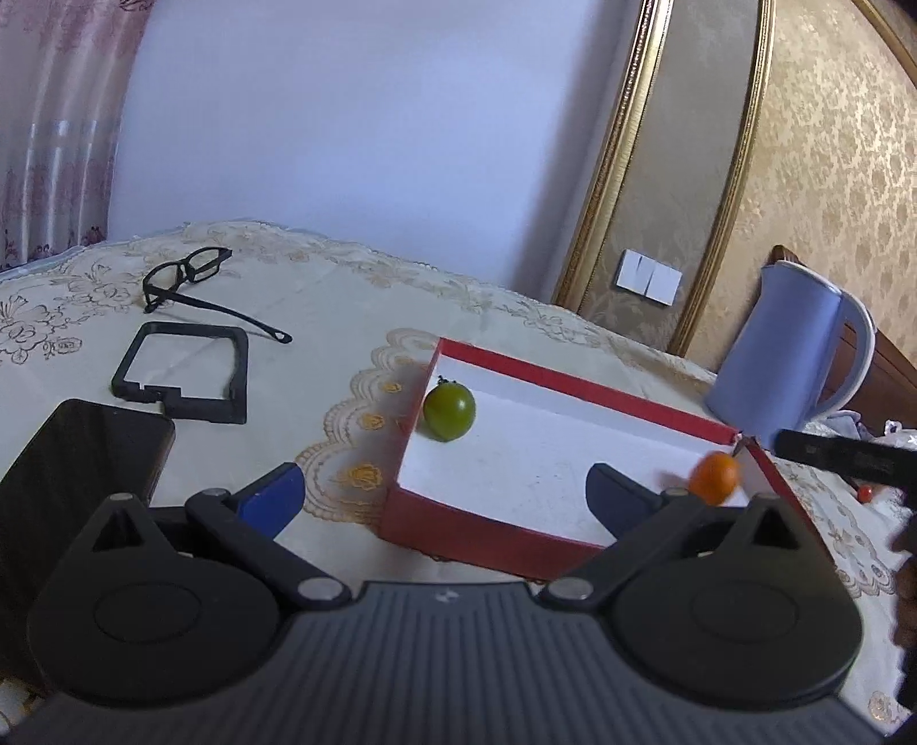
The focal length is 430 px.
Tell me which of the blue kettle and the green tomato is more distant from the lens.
The blue kettle
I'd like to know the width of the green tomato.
Roughly 3.5 centimetres
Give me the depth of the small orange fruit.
Roughly 23.5 centimetres
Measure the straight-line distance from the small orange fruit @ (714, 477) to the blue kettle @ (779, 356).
Roughly 30.1 centimetres
